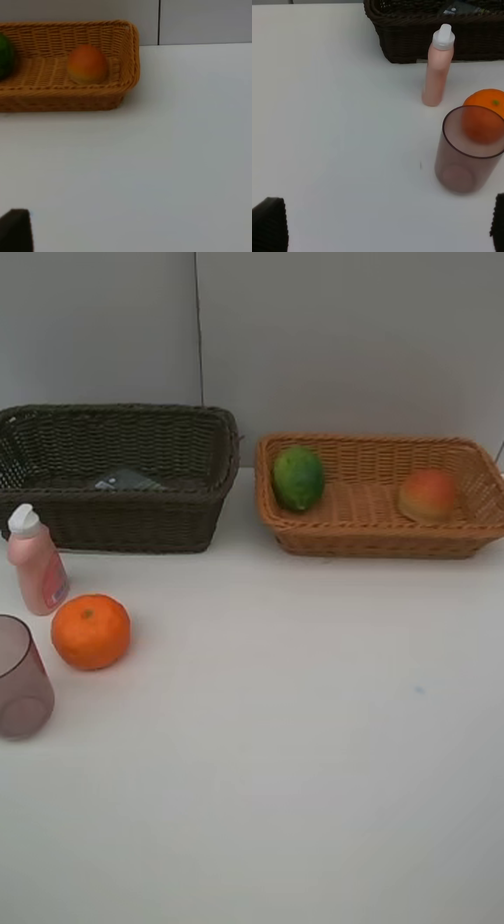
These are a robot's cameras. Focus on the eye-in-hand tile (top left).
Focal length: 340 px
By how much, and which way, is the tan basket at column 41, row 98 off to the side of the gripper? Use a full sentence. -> The lateral move that lines the hand up with the tan basket at column 41, row 98 is 5.7 in to the left.
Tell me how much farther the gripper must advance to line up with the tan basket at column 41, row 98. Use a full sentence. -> Only counting the approach direction, the tan basket at column 41, row 98 is forward of the fingertip plane by 15.3 in.
